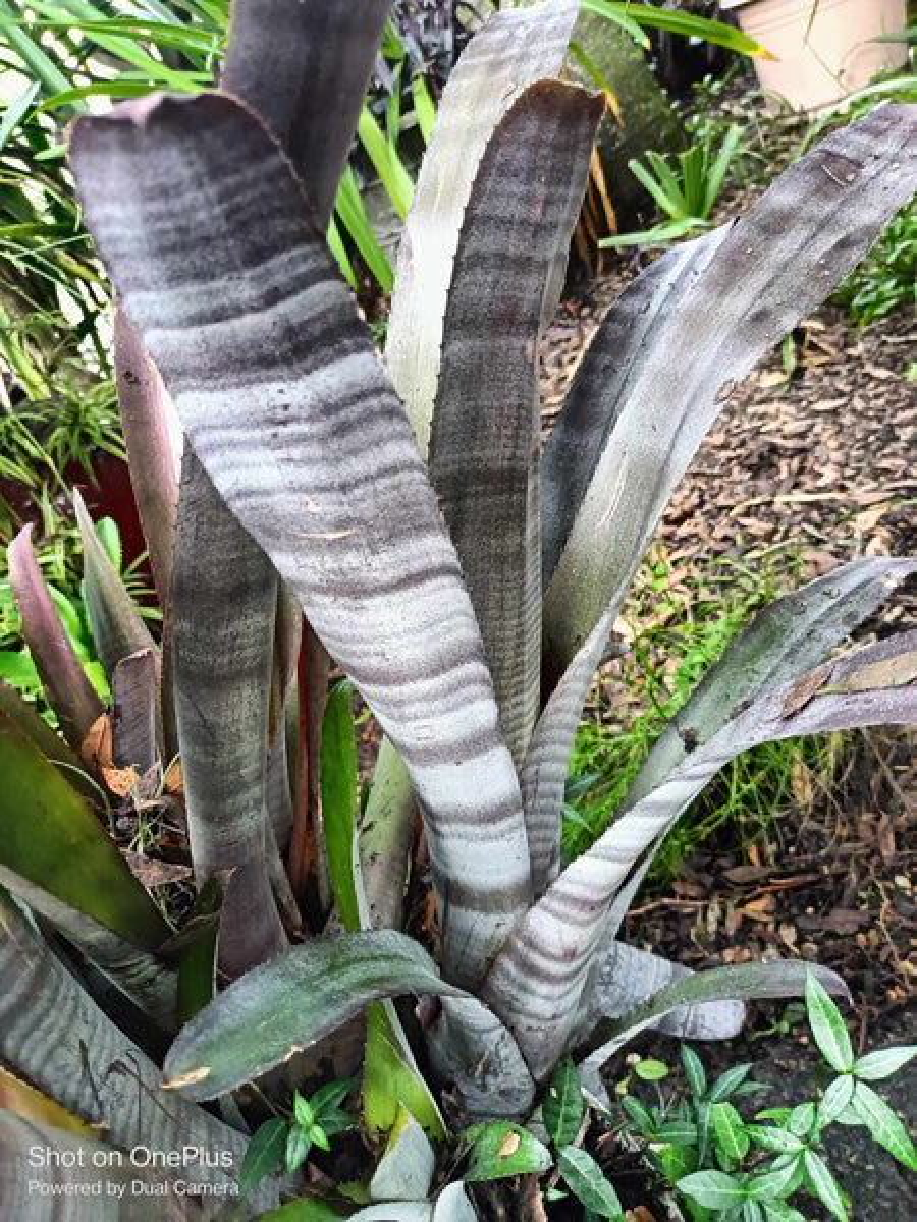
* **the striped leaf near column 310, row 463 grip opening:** 3.6 in.
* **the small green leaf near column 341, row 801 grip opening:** 0.9 in.
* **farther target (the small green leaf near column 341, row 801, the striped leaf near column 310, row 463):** The small green leaf.
